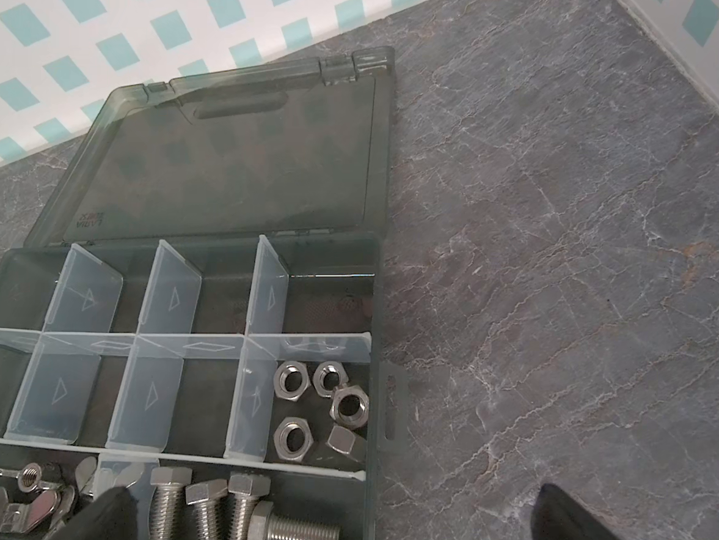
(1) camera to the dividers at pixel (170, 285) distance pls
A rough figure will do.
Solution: 0.28 metres
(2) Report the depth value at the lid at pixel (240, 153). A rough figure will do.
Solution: 0.37 metres
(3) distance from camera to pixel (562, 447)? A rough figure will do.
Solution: 0.24 metres
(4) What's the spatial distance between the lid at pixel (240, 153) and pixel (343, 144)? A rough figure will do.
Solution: 0.10 metres
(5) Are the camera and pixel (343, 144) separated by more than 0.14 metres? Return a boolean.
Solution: true
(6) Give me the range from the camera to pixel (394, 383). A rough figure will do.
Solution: 0.27 metres
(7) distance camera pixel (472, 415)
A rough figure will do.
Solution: 0.25 metres
